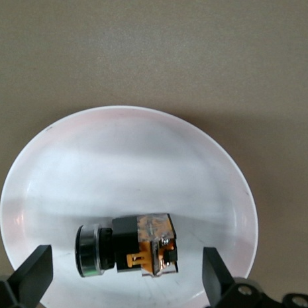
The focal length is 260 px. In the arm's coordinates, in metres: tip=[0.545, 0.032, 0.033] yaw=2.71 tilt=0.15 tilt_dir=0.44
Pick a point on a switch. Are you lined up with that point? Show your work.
Switch: at (125, 251)
Spot straight below the gripper: (129, 252)
Error right in the image ≈ -0.004 m
Error up in the image ≈ 0.001 m
Image right, in the arm's axes = (cos(yaw), sin(yaw)) = (cos(2.71), sin(2.71)) = (-0.908, 0.418)
Image up, in the arm's axes = (-sin(yaw), cos(yaw)) = (-0.418, -0.908)
Move = error right × image right + error up × image up = -0.004 × (-0.908, 0.418) + 0.001 × (-0.418, -0.908) = (0.003, -0.003) m
Target = tip + move = (0.545, 0.032) + (0.003, -0.003) = (0.548, 0.029) m
Length of the move = √(0.003² + (-0.003)²) = 0.004 m
Lined up (within 0.02 m)? 0.004 < 0.02, so yes
